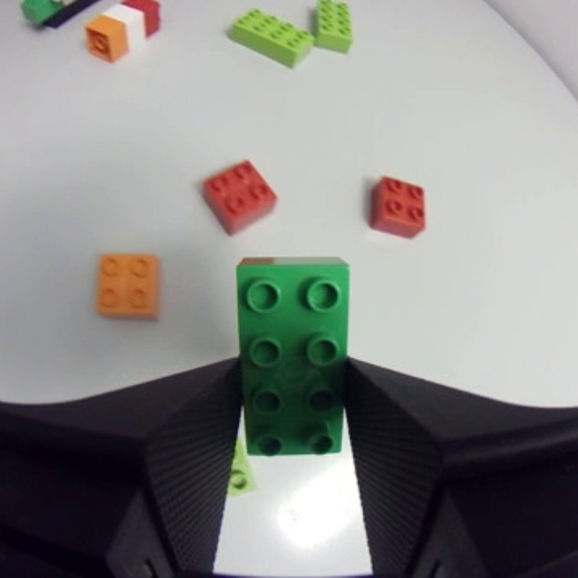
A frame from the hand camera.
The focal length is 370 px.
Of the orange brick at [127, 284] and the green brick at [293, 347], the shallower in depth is the green brick.
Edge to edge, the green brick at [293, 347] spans 30 millimetres.
